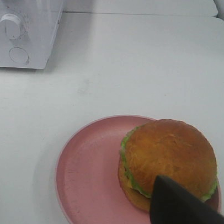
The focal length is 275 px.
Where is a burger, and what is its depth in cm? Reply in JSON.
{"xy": [168, 154], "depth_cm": 28.0}
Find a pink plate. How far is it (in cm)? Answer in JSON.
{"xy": [89, 188], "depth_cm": 36.7}
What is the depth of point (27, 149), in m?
0.417
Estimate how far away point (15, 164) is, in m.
0.401
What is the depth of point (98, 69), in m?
0.537
